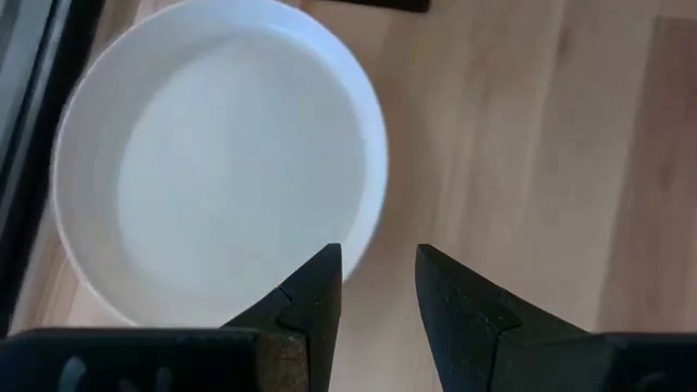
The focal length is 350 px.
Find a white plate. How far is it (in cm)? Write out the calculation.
Position in the image: (221, 151)
Opposite edges: (57, 218), (375, 97)
Span in the image = sqrt((375 - 57)**2 + (218 - 97)**2) = 340 px
Real span ~ 18.8 cm
Distance from the camera = focal length * real span / span in the image = 350 * 18.8 / 340 = 19.4 cm
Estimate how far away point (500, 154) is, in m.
0.186
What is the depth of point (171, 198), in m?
0.208
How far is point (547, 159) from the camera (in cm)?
18.3
